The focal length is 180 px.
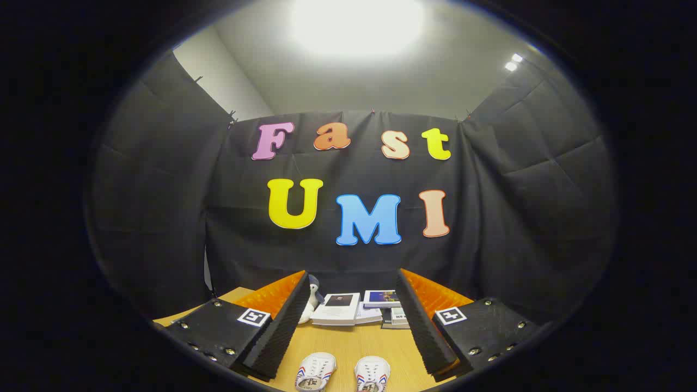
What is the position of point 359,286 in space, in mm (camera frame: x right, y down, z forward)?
(33, 550, 925)

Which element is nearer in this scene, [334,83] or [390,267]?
[390,267]

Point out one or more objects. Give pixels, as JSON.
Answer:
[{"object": "wooden table", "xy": [349, 343]}]

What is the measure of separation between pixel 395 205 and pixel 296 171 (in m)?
0.667

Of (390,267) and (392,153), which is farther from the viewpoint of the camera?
(392,153)

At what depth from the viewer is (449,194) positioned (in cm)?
100.9

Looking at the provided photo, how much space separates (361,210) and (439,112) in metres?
2.522

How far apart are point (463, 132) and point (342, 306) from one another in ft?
4.889

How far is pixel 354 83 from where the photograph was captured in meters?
2.035

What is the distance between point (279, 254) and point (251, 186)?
1.808 feet

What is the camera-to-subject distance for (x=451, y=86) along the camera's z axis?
5.693 feet

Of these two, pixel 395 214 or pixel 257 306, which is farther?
pixel 395 214

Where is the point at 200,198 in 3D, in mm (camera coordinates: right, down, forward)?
(-1079, -38, 922)

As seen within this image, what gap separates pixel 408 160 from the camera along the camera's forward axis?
108.5 cm

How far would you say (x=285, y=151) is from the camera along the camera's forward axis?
114.4 centimetres

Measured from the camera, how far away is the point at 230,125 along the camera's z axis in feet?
3.917

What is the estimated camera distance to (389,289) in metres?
0.915

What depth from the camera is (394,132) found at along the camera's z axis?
1136mm
